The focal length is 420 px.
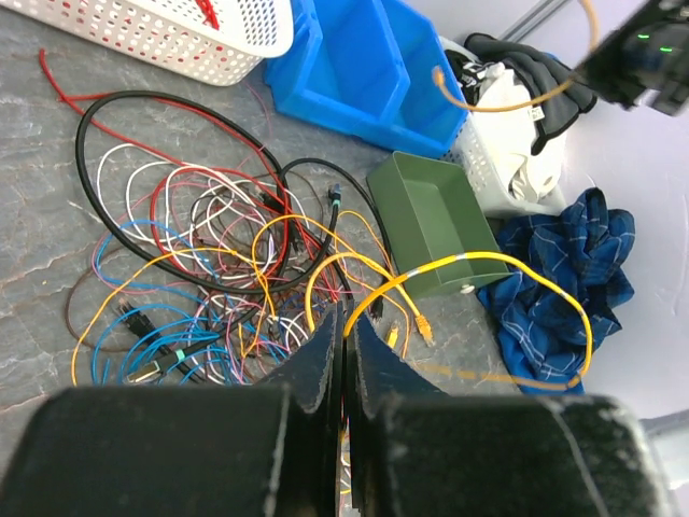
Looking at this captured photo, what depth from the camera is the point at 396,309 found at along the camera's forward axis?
53.6cm

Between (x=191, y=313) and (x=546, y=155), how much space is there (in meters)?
0.672

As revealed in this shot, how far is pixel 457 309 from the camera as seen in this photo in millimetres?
622

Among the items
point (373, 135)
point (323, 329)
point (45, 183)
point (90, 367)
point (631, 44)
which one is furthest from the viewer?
point (373, 135)

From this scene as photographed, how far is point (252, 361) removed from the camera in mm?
379

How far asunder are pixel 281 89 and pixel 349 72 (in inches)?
6.46

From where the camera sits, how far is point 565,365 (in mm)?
687

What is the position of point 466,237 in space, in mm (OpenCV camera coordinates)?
(191, -37, 693)

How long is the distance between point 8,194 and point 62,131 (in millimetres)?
76

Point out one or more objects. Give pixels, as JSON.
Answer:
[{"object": "yellow cable", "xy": [475, 255]}]

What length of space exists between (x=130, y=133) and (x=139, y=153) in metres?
0.023

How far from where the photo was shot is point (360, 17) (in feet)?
2.057

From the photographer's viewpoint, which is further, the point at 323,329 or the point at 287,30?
the point at 287,30

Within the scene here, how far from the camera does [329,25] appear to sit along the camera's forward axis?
67.1 cm

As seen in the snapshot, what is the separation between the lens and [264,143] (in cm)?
50.7

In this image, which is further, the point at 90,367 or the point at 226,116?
the point at 226,116

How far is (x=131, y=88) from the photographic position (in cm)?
41.9

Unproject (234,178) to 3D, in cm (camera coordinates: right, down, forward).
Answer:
(-12.6, -8.8, 45.5)
